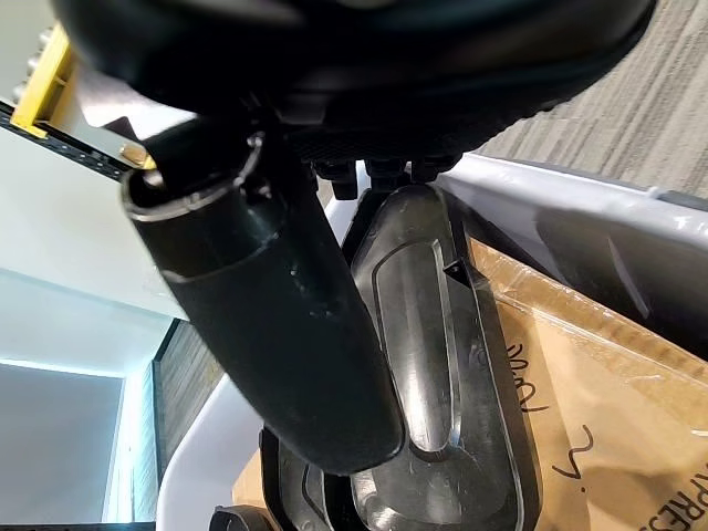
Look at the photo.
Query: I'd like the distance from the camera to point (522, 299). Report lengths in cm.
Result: Estimated at 21.8cm.
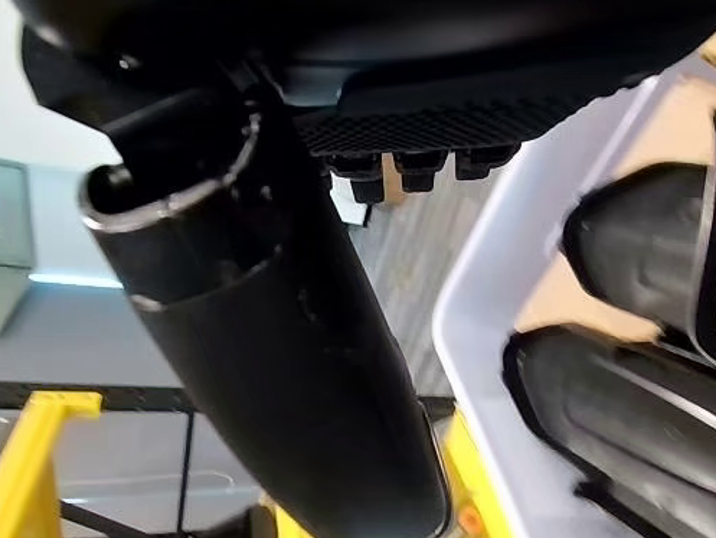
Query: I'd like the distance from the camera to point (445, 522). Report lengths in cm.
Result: Estimated at 9.6cm.
